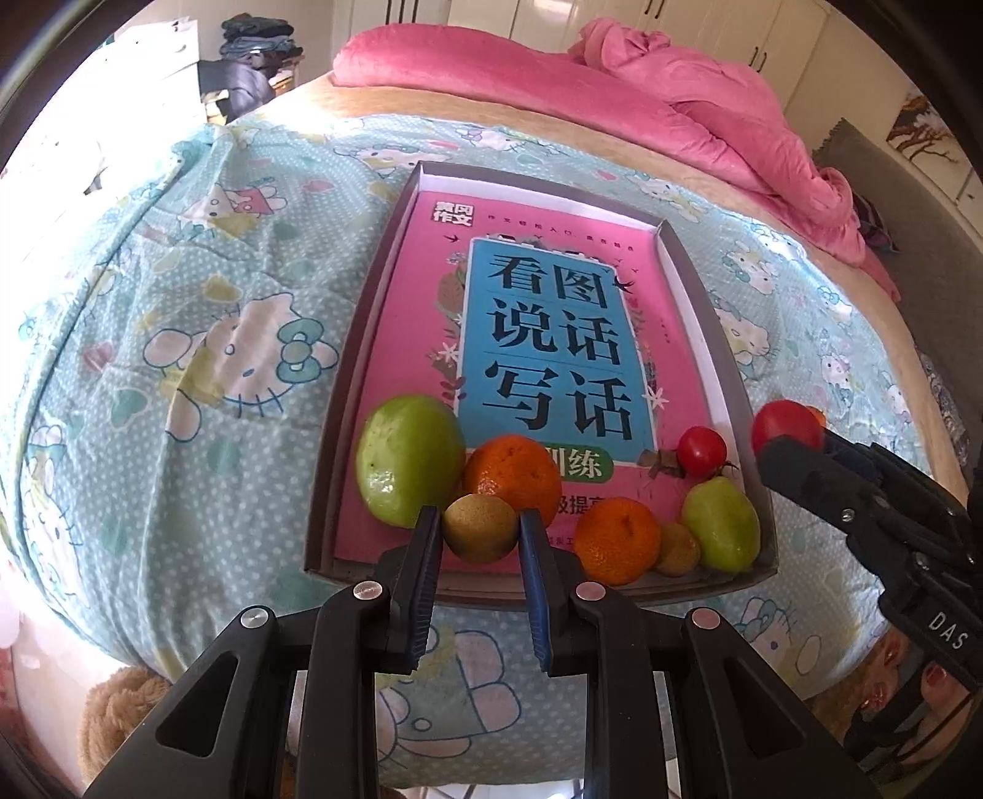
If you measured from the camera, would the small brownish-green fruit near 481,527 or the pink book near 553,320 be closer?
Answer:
small brownish-green fruit
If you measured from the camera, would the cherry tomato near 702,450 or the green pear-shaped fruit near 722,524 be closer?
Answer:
green pear-shaped fruit
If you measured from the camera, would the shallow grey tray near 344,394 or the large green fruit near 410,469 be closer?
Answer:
large green fruit
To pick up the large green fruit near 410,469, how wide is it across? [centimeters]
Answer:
4.2
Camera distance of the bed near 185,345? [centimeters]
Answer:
17.1
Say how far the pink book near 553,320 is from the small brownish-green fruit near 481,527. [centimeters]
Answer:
15.6
